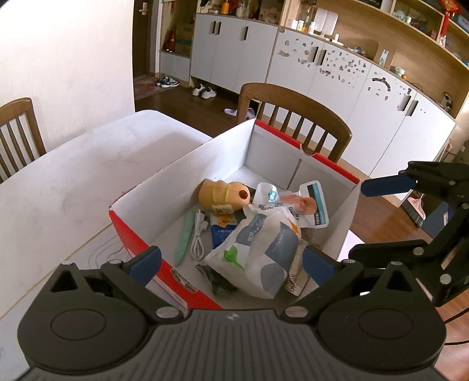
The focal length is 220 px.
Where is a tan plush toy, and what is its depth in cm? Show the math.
Location: (220, 197)
Edges: (198, 195), (249, 199)
Span in pixels = sqrt((249 - 198)^2 + (199 - 195)^2) = 51 px
Real span: about 7.6 cm
Distance = focal length * real span / span in pixels = 220 * 7.6 / 51 = 32.8 cm
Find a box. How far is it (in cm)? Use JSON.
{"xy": [184, 31], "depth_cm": 199.7}
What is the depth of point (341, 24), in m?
1.304
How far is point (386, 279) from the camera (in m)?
0.069
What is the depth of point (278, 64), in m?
1.665
